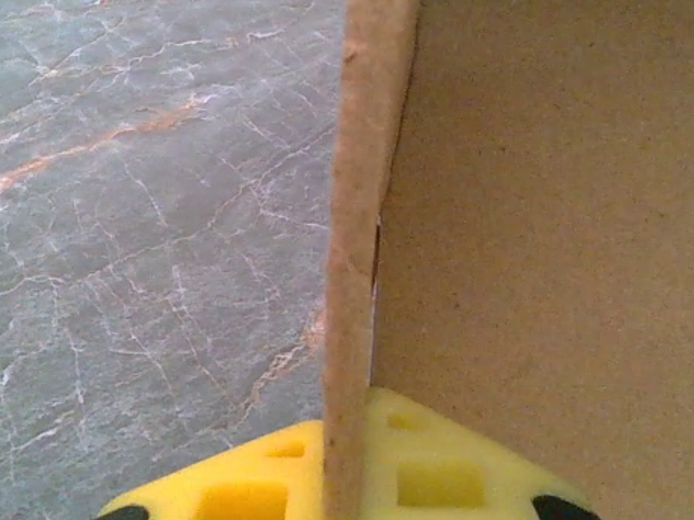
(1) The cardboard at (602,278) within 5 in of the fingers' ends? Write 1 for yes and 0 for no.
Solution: 1
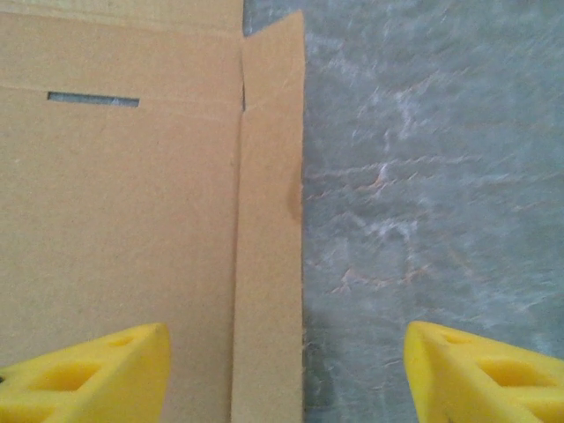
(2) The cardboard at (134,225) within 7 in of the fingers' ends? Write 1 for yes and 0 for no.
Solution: 1
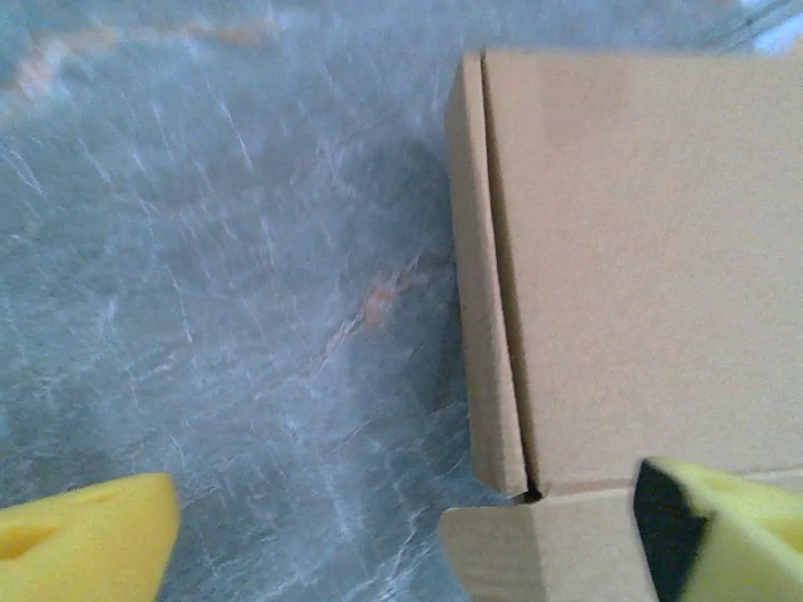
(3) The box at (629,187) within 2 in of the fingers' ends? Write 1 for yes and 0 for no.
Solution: 0
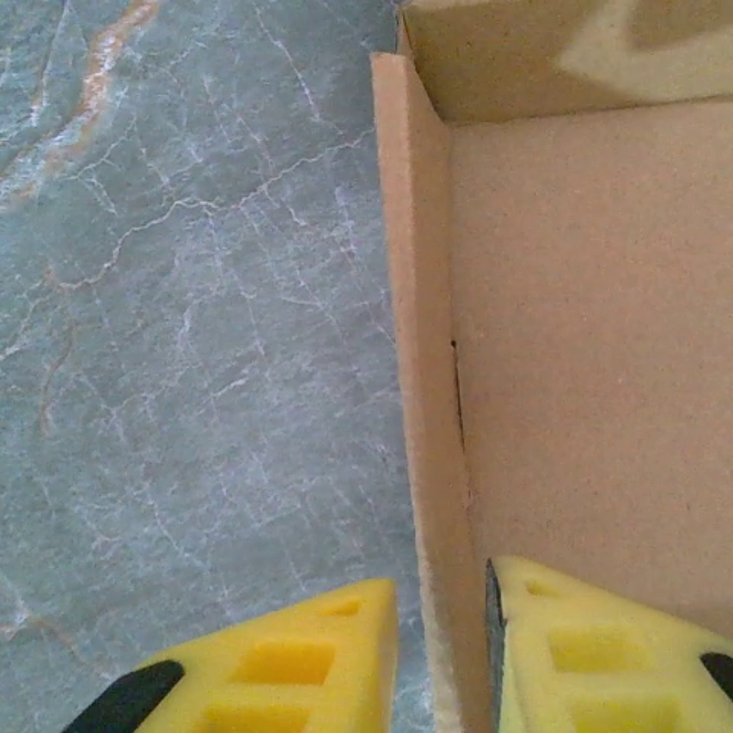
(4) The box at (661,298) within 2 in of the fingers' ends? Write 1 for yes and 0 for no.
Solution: 0
